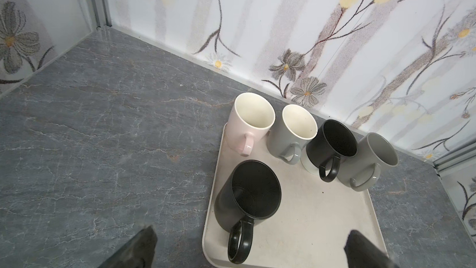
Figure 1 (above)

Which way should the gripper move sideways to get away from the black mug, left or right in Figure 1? left
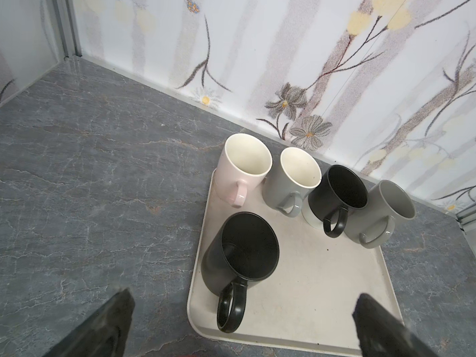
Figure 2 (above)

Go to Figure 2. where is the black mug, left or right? right
